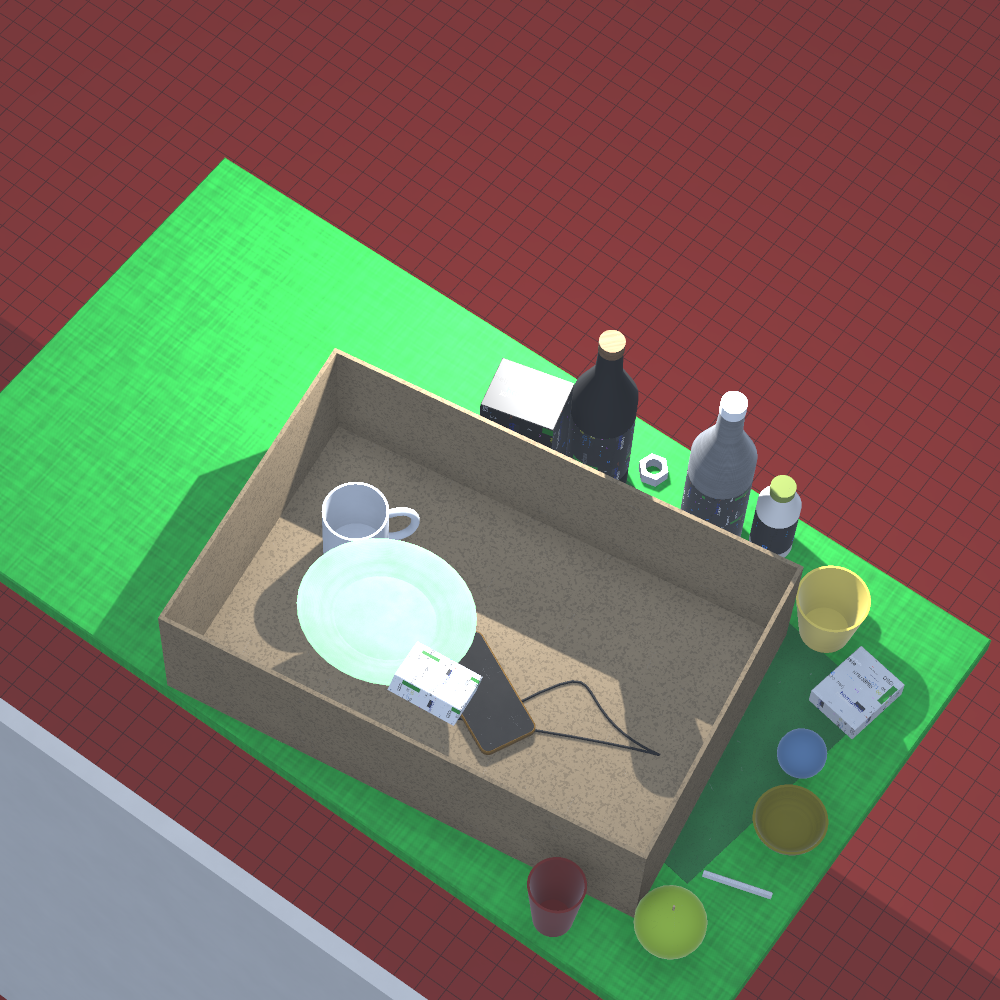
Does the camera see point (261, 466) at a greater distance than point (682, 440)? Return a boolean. false
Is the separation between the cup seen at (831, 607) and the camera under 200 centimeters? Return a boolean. false
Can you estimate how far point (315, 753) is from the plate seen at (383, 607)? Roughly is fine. about 18 centimeters
